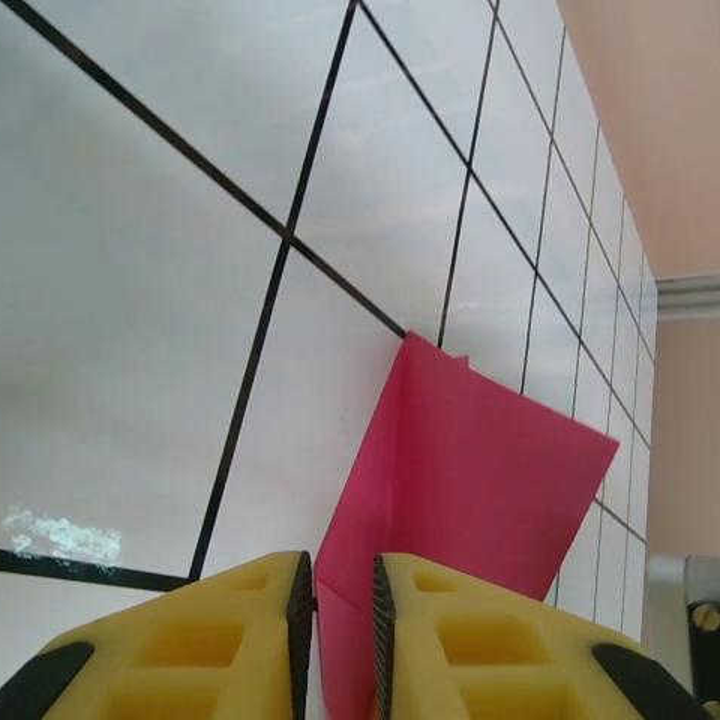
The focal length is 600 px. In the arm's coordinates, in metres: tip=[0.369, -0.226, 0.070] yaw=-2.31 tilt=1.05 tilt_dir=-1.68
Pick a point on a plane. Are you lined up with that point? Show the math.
Plane: at (473, 465)
Spot straight below the gripper: (115, 531)
Offset right in the image ≈ 0.120 m
Offset up in the image ≈ 0.006 m
Image right, in the arm's axes = (cos(yaw), sin(yaw)) = (cos(-2.31), sin(-2.31)) = (-0.674, -0.739)
Image up, in the arm's axes = (-sin(yaw), cos(yaw)) = (0.739, -0.674)
Move = offset right * image right + offset up * image up = 0.120 * (-0.674, -0.739) + 0.006 * (0.739, -0.674) = (-0.076, -0.093) m
Target = tip + move = (0.369, -0.226) + (-0.076, -0.093) = (0.293, -0.319) m
Distance to move = sqrt((-0.076)^2 + (-0.093)^2) = 0.120 m
Lined up (within 0.02 m)? 0.120 >= 0.02, so no
